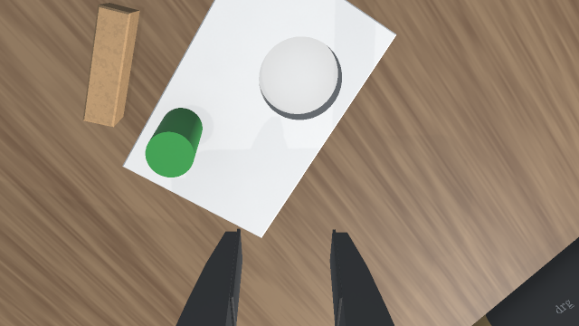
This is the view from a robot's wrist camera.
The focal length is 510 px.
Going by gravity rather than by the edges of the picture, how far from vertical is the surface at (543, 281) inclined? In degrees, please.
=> 7
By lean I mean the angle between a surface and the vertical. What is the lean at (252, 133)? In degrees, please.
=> 90
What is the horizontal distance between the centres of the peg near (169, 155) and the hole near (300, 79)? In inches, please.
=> 2
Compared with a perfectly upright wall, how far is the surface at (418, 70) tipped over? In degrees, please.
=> 90
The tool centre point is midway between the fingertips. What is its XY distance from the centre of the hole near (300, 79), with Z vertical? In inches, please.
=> 1
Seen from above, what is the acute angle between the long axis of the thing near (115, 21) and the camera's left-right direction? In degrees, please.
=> 76
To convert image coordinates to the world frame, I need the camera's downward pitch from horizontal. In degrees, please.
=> 70
